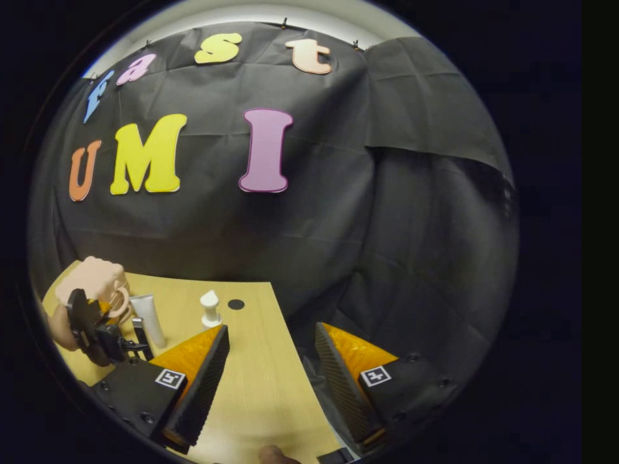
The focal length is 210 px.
<question>Tell me the distance between the wooden table at (246, 393) and the black cloth wall at (375, 225). Answer in cm.</question>
<answer>The black cloth wall at (375, 225) lies at a distance from the wooden table at (246, 393) of about 81.3 cm.</answer>
<question>Now determine: the black cloth wall at (375, 225) or point (182, 143), which is farther from the camera?</question>
<answer>Between the black cloth wall at (375, 225) and point (182, 143), the more distant from the lens is the black cloth wall at (375, 225).</answer>
<question>Judge whether point (157, 225) lies more than 25 cm away from the camera.</question>
<answer>yes</answer>
<question>I'm trying to tell which is farther from the camera, point (403, 220) or the wooden table at (246, 393).</question>
<answer>Seen from the camera, of point (403, 220) and the wooden table at (246, 393) the further one is point (403, 220).</answer>
<question>Measure how far point (157, 225) and point (182, 143) are from each other. Answer in cm.</question>
<answer>Taking depth into account, point (157, 225) and point (182, 143) are 34.6 cm apart.</answer>
<question>How far away does point (284, 161) sit from the point where this was shot? Answer in cm.</question>
<answer>The z-distance from the camera to point (284, 161) is 72.4 cm.</answer>
<question>Depth reading at point (151, 145)? Answer in cm.</question>
<answer>From the viewpoint of this photo, point (151, 145) is 53.1 cm away.</answer>
